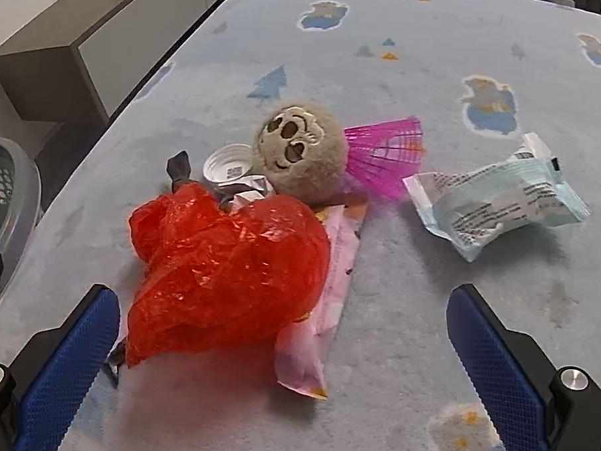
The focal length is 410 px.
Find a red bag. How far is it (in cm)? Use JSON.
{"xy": [223, 279], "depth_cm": 14.8}
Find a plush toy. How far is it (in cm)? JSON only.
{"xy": [301, 144], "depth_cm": 25.0}
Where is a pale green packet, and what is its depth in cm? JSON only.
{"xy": [489, 201], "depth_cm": 21.7}
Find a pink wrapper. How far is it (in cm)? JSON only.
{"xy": [301, 348], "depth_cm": 18.6}
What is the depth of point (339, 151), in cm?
24.6
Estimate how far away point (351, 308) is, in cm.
22.2
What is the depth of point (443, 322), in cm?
20.7
